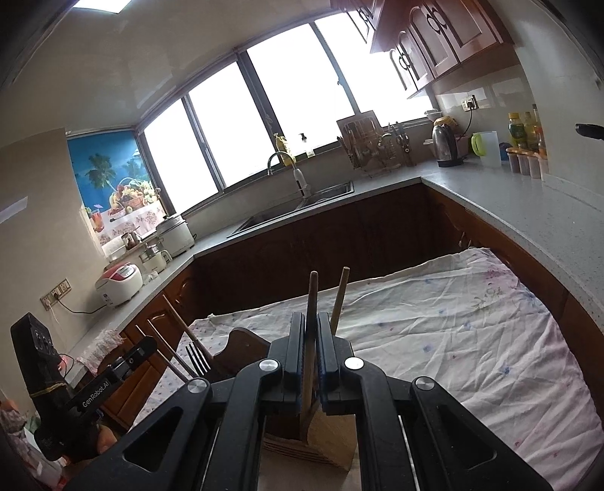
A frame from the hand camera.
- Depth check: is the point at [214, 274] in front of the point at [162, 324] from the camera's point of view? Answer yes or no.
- No.
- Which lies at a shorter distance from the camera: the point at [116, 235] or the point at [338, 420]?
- The point at [338, 420].
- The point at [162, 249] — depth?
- 1.44 meters.
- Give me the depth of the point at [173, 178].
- 1.82 meters.
